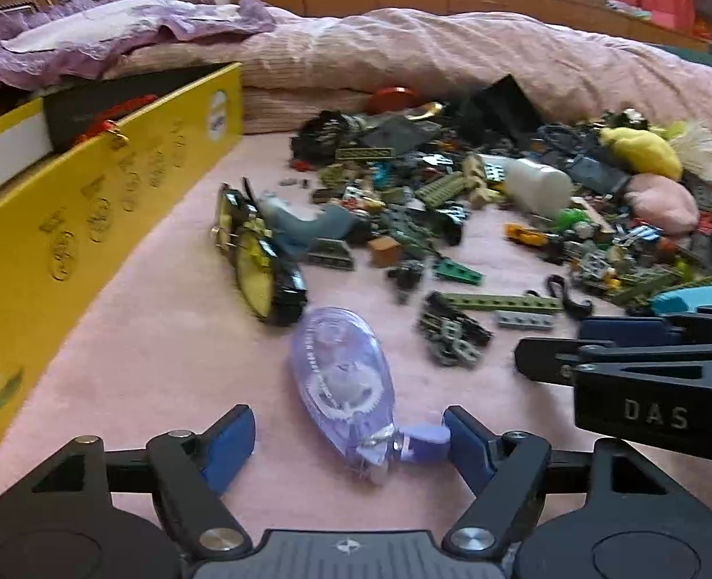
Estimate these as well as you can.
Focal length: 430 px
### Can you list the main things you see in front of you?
I see a yellow box, a translucent purple item, glasses with yellow lenses, a big pile of building-brick pieces and small toy parts, a white bottle-like object, and rumpled pink bedding.

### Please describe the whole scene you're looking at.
My gripper is open over a pink cloth surface, with a translucent purple plastic item lying just ahead of its fingers. Beyond it is a messy heap of building-brick pieces and other small parts, with yellow-lensed glasses nearby and an open yellow box on the left. Rumpled striped pink bedding runs across the back.

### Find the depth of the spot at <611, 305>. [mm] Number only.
220

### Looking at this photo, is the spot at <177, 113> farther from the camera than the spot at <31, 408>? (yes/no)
Yes

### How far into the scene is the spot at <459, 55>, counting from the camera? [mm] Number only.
487

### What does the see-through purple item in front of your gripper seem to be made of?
It seems to be made of translucent plastic.

